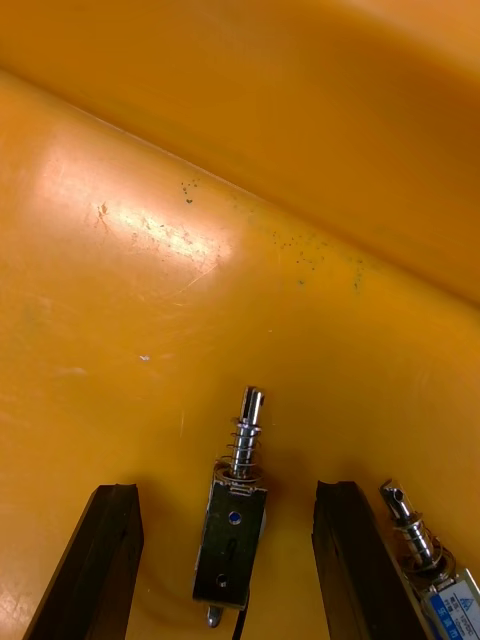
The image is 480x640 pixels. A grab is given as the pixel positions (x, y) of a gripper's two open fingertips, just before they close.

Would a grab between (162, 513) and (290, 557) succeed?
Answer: Yes

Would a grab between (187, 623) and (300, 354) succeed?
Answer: Yes

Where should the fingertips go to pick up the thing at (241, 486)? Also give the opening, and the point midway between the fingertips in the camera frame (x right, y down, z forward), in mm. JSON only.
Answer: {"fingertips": [[167, 473], [304, 497]], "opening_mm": 37, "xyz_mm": [1, 47, 104]}

